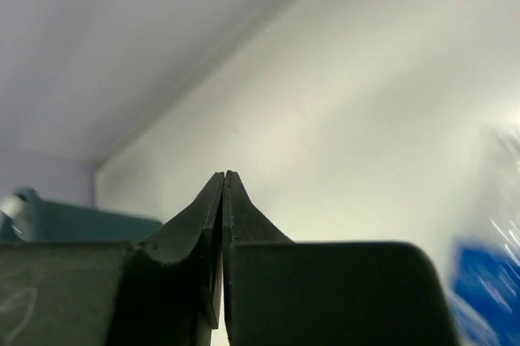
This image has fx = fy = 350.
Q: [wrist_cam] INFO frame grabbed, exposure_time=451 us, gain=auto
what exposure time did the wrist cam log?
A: The log gives an exposure time of 451 us.
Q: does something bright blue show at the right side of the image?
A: Yes, there's a blurry bright blue patch at the lower right.
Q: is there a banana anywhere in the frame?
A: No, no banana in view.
Q: In a straight line, how far is the point at pixel x=484, y=284 from the fingertips? Reply in plain English.
A: Estimated at 23.2 cm.
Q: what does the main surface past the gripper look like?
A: It's a plain, pale off-white surface, quite out of focus.
